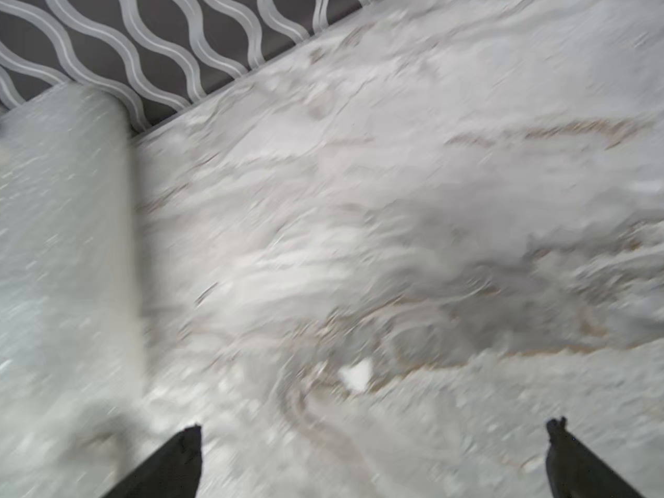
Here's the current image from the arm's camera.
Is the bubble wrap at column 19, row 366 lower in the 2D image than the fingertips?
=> No.
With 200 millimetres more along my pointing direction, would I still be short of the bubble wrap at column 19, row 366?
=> No.
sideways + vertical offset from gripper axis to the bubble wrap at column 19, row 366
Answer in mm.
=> Left by 211 millimetres, then down by 57 millimetres.
